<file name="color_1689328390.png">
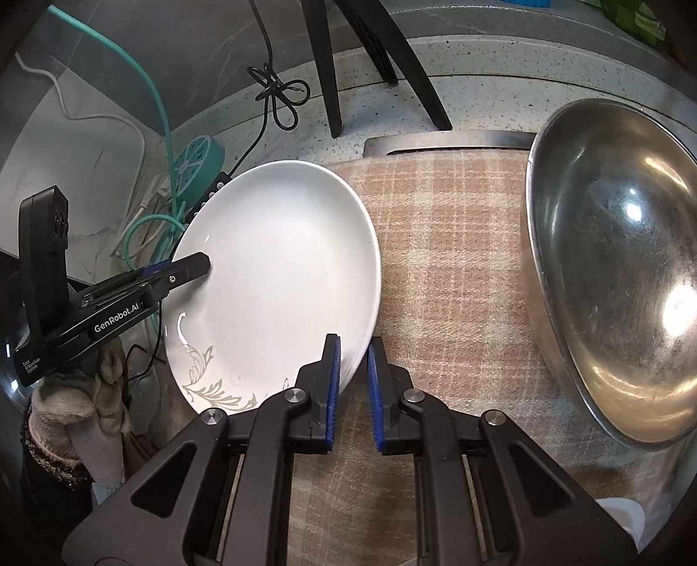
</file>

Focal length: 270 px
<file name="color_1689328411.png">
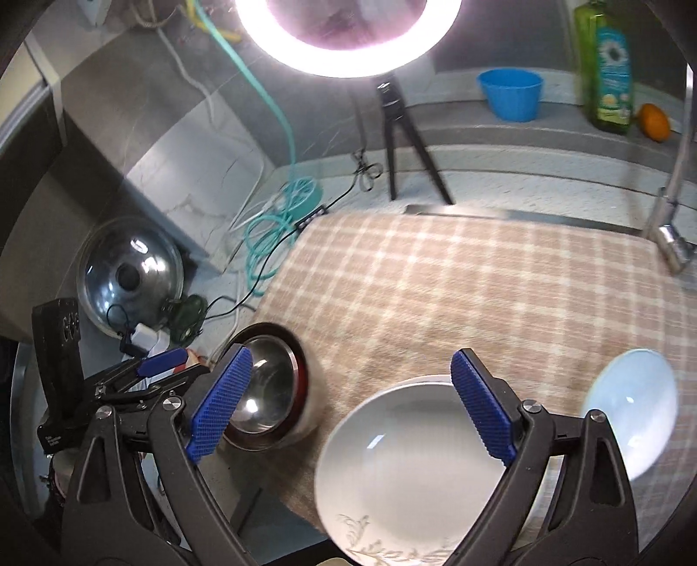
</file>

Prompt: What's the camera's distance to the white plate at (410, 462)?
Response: 20.0 centimeters

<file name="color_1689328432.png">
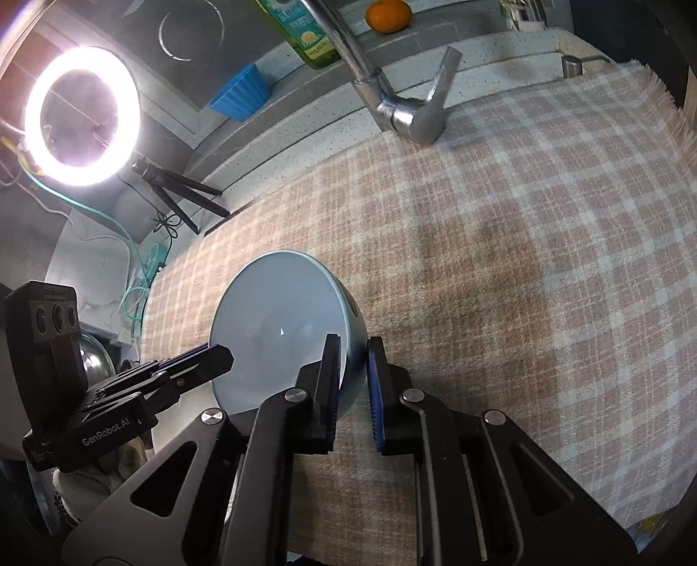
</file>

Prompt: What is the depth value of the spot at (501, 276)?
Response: 16.3 centimeters

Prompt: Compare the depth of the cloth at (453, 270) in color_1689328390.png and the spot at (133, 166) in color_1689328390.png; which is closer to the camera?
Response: the cloth at (453, 270) in color_1689328390.png

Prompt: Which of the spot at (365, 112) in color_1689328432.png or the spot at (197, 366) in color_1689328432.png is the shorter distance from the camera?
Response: the spot at (197, 366) in color_1689328432.png

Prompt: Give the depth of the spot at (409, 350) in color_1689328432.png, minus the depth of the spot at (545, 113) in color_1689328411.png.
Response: -11.9 centimeters

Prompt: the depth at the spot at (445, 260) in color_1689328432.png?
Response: 18.8 centimeters

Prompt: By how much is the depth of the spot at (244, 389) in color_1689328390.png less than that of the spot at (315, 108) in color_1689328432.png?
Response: 21.1 centimeters

